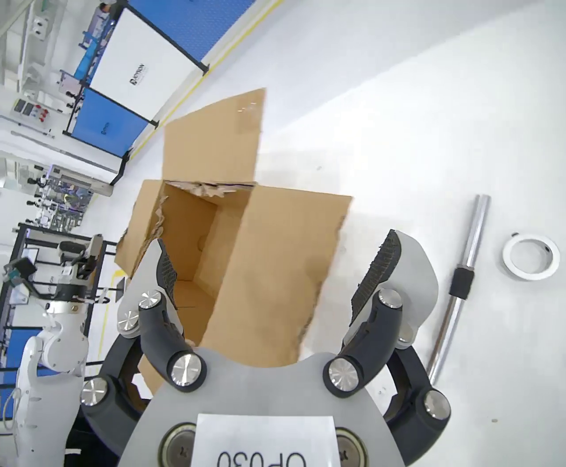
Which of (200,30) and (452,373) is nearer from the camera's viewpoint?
(452,373)

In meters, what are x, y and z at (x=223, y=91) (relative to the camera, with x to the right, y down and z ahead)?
(-0.511, -1.452, 2.294)

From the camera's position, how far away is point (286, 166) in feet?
1.532

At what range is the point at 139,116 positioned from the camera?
347.3cm

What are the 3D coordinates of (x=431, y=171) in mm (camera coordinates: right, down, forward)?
(226, -73, 282)

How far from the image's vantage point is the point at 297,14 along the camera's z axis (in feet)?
5.742

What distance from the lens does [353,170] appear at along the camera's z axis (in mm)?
361

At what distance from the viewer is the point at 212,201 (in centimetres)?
51.1

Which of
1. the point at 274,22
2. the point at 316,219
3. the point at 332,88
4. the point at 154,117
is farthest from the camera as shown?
the point at 154,117

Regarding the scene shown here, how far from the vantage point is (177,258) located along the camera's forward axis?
49.8cm

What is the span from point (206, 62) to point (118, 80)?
1.303m

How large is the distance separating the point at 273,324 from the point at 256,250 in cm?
7.9

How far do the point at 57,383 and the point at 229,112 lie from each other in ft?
1.970

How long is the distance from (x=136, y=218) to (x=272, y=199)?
41.7 cm

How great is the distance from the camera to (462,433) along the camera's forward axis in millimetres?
192

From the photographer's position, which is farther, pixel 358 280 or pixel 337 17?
pixel 337 17

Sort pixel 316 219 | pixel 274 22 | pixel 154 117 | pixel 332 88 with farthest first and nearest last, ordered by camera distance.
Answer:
pixel 154 117, pixel 274 22, pixel 332 88, pixel 316 219

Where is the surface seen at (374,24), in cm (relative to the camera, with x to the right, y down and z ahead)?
(63.9, -121.9, 119.1)

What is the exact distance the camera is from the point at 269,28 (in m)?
2.013

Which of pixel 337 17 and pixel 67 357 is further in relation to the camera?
pixel 337 17

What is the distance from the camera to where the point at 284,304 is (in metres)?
0.201

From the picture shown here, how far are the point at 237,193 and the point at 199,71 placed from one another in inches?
130.59

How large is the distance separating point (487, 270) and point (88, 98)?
15.091 ft
